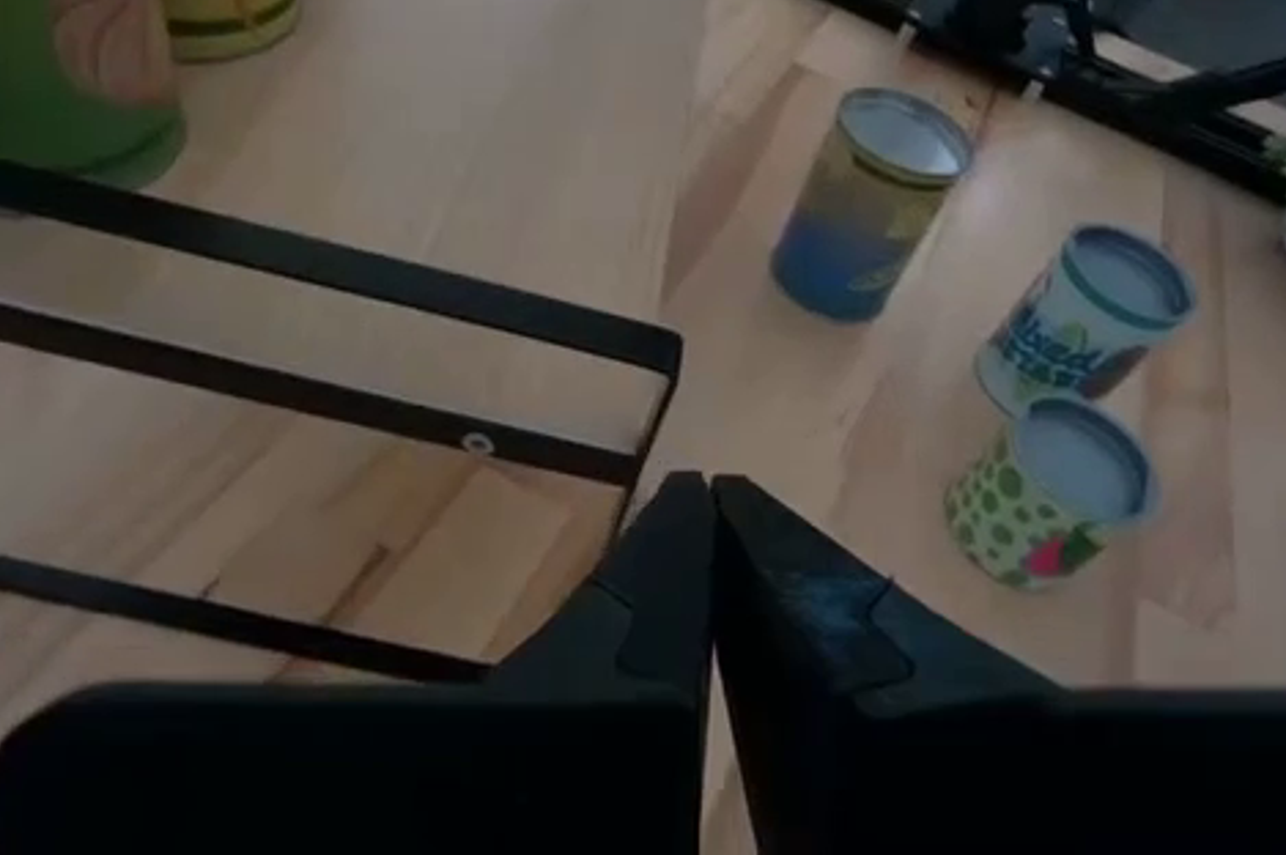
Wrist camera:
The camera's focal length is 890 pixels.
Judging from the image, the silver-topped can seen at column 1109, row 302 is about 10.5 cm long.
The silver-topped can seen at column 1109, row 302 has a width of 5.9 cm.
The camera sees the silver-topped can seen at column 1109, row 302 at a depth of 39.2 cm.
